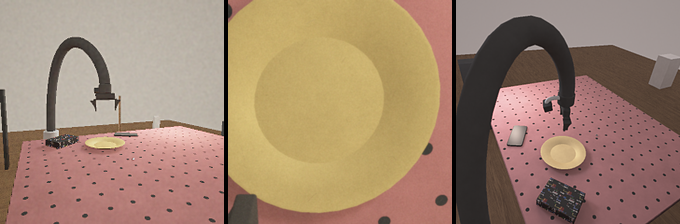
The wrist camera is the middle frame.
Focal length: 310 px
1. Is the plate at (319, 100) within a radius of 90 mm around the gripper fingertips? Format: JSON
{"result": false}
